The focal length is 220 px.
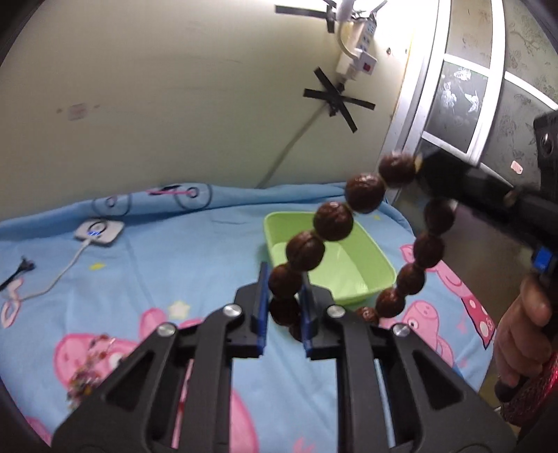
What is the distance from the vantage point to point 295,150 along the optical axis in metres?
0.448

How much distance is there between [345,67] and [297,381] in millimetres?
512

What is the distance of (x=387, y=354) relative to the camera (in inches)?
2.38

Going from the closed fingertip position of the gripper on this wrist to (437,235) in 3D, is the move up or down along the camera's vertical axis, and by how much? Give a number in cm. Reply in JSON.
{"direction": "up", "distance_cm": 2.9}

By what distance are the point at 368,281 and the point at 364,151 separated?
1.303 feet

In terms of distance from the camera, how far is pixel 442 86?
40.1cm

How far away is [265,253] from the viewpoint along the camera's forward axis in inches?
13.27

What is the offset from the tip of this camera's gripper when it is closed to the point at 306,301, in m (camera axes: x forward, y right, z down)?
(-0.045, 0.010, -0.001)

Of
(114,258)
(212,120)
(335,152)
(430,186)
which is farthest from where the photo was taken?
(335,152)

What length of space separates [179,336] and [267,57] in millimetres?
401

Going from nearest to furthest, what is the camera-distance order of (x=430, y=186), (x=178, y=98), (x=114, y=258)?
(x=430, y=186) < (x=114, y=258) < (x=178, y=98)

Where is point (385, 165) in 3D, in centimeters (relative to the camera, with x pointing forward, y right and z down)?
(7.5, 4.1, -2.2)

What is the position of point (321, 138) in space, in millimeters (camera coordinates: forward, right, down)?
(463, 91, -189)

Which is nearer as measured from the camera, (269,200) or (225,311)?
(225,311)

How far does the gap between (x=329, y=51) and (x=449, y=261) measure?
0.629m

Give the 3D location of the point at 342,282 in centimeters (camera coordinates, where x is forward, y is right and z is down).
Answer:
(31.0, 9.3, 9.4)

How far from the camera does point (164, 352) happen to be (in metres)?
0.052

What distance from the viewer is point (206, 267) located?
0.286m

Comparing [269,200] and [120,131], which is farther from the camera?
[269,200]

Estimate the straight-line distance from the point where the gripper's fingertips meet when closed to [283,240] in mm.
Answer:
231

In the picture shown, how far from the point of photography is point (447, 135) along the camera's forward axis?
44.2 centimetres

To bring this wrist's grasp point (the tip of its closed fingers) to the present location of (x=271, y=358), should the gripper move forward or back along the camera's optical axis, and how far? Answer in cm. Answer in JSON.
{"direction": "forward", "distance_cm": 7.0}

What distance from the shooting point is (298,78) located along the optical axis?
1.139 ft

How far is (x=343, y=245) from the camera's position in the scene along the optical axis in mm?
382

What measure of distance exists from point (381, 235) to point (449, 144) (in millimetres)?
356

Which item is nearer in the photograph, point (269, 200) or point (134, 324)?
point (134, 324)

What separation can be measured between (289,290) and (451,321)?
15.21 inches
